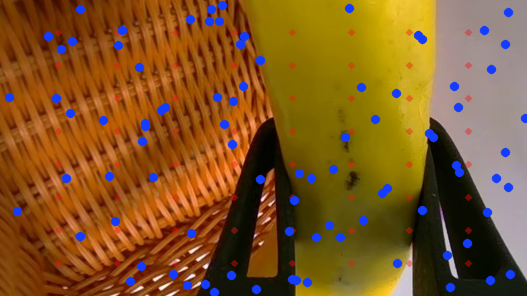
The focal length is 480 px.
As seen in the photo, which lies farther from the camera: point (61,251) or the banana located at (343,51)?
My answer is point (61,251).
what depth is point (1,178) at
It's about 18.8cm away.
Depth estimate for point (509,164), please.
Somewhere near 25.4cm.
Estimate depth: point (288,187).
It's roughly 10.3cm from the lens.
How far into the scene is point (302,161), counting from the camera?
The depth is 9.6cm.
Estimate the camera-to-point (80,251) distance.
Estimated at 21.8cm.
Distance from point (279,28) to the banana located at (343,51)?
Just about 1.1cm.
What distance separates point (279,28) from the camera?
Roughly 8.0cm.
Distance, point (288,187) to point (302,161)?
Looks like 1.0cm.
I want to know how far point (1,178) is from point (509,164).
It's about 24.4cm.
